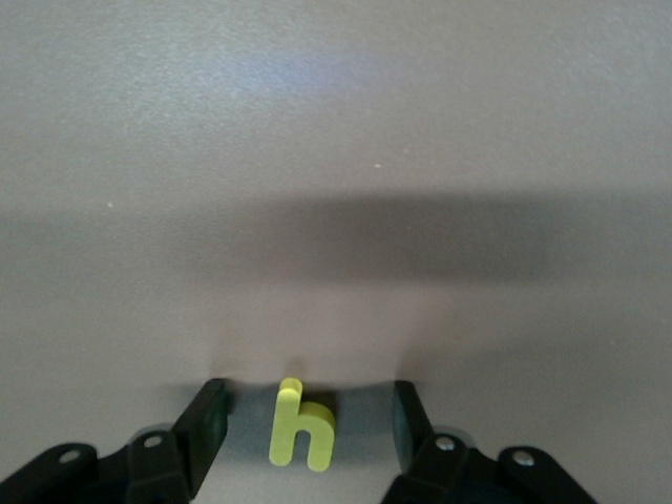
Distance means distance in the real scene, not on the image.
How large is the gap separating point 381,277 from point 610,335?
84 millimetres

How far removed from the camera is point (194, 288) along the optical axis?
0.143 metres

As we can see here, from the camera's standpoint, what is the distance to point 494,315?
0.466 feet

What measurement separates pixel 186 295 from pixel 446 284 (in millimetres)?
91

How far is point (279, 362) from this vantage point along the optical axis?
149mm

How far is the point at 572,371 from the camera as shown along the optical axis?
146 mm

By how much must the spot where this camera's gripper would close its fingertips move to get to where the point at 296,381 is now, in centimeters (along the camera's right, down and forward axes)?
(-0.5, -1.3, -1.5)

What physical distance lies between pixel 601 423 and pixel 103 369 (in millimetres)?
189

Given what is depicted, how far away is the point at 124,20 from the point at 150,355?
4.43 inches

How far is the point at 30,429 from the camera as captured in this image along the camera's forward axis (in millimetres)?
160

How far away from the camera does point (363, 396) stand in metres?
0.151

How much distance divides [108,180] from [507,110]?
0.431ft

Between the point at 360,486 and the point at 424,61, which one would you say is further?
the point at 360,486

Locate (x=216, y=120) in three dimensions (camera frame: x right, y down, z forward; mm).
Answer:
(-39, -43, 129)

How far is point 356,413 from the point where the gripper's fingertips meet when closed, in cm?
2.0

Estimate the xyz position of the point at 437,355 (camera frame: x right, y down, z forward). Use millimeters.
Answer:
(36, 37, 146)

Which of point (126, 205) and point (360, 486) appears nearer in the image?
point (126, 205)

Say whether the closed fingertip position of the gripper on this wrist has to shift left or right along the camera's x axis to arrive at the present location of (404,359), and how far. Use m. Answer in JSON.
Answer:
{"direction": "right", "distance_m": 0.035}

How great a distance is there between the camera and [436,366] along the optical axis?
0.148 metres

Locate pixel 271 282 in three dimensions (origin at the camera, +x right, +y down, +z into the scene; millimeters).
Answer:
(-23, 10, 142)

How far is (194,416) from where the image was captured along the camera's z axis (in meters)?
0.128

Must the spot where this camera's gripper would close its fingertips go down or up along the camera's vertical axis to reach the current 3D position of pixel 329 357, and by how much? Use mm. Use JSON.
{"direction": "up", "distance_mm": 22}

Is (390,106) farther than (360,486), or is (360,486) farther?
(360,486)

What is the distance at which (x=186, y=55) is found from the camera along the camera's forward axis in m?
0.125

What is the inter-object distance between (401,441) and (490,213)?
3.19 inches
